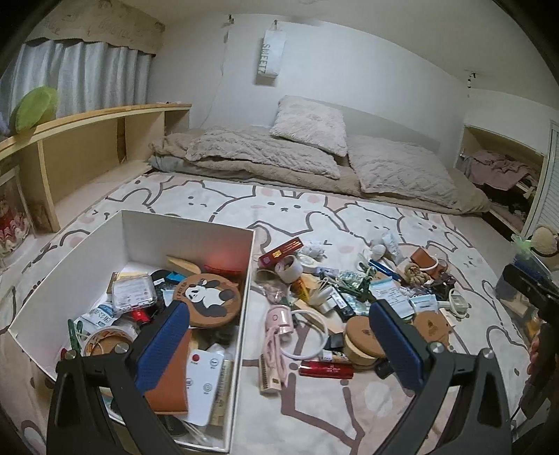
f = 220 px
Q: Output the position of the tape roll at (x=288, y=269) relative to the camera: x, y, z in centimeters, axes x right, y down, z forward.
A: 1.9, 5.0, 37.0
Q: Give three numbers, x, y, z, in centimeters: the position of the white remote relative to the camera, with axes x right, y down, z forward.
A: -7.7, 13.2, 19.1
